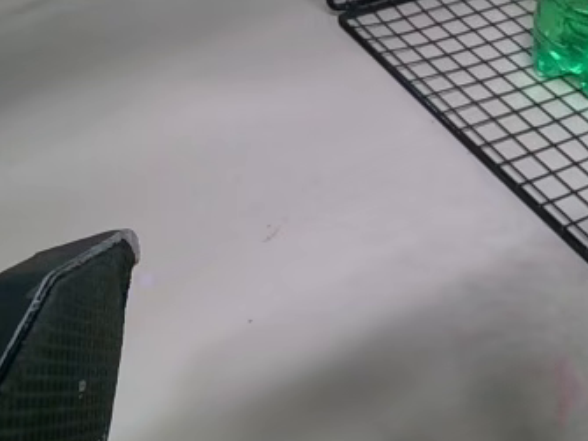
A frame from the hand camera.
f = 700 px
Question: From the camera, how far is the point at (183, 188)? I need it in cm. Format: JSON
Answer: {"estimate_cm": 25.5}

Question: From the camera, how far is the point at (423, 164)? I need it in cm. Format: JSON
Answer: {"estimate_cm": 26.7}

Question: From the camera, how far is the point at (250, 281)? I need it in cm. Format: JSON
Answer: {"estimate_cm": 22.4}

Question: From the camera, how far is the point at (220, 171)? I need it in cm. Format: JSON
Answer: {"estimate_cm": 26.1}

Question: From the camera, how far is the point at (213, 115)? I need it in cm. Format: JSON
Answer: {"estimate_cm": 28.5}

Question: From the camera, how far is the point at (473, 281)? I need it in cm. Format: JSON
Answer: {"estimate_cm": 22.6}

